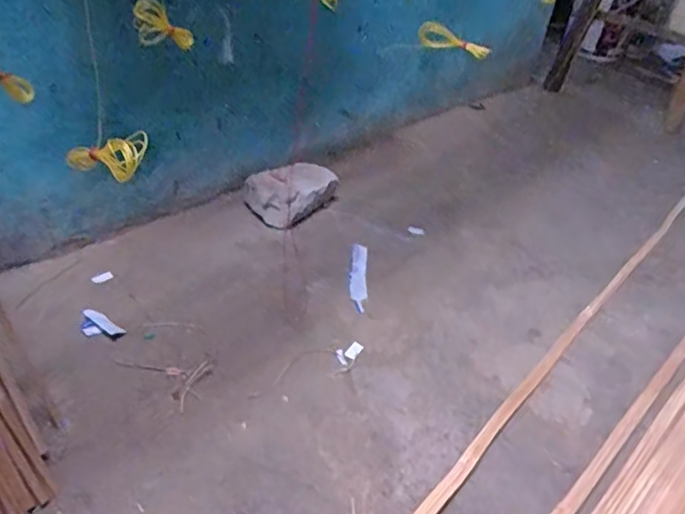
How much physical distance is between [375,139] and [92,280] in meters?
0.857

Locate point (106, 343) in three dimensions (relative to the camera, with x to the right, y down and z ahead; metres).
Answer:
(-0.383, 0.140, 0.931)

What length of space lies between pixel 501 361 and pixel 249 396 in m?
0.446

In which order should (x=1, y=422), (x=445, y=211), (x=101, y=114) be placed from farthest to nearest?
(x=445, y=211) → (x=101, y=114) → (x=1, y=422)

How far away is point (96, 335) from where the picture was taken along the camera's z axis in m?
0.936

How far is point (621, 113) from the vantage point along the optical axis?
2.033 meters

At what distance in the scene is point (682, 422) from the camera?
944mm

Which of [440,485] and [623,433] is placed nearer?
[440,485]

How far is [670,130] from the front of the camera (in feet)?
6.407

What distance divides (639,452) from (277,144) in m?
0.907

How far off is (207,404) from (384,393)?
0.894 ft

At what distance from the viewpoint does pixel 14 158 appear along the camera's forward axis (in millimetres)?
916

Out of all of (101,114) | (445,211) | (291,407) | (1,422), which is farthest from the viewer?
(445,211)

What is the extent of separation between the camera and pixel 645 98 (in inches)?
87.30

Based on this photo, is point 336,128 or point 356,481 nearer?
point 356,481

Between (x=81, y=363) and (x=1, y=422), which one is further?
(x=81, y=363)

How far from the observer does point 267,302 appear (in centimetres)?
107.2

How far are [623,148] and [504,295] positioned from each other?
0.905m

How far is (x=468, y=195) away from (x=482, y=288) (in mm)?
352

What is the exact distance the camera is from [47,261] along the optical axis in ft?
3.464

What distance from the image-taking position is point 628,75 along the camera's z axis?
2.435 metres

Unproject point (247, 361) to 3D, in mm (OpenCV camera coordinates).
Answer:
(-155, 170, 940)

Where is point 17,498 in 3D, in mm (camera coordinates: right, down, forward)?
(-401, 298, 703)
